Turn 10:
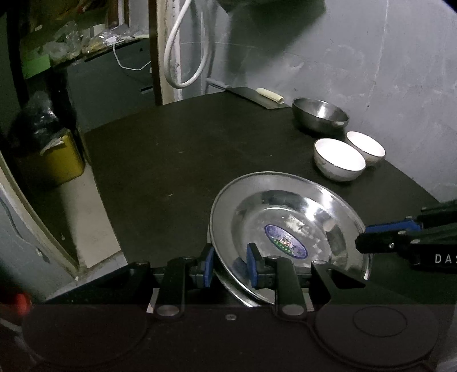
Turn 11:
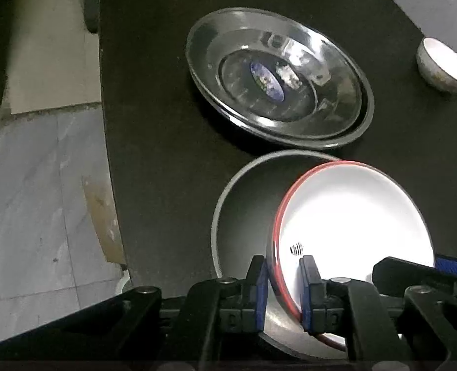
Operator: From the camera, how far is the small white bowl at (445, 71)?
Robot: It's 14.7 inches away.
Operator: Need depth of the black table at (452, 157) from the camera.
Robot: Roughly 13.6 inches from the viewpoint.
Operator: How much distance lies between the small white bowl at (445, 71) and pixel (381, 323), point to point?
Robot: Just about 16.1 inches.
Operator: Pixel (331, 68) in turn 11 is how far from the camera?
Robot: Somewhere near 12.9 inches.
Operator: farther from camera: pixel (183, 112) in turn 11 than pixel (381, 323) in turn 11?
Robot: Yes
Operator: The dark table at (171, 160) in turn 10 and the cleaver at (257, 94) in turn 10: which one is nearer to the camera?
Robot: The dark table.
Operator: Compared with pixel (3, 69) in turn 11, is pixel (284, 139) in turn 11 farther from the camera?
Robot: No
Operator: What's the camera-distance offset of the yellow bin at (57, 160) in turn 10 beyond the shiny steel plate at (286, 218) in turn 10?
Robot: 37.2 inches behind.
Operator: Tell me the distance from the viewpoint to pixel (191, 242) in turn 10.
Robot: I'd say 8.6 inches.
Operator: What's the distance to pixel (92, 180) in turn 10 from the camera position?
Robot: Maybe 53.6 inches.
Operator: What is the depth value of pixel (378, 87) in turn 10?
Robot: 12.5 inches.
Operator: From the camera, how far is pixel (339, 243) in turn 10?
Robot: Around 7.7 inches.
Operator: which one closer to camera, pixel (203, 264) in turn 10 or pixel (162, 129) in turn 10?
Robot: It looks like pixel (203, 264) in turn 10 is nearer.
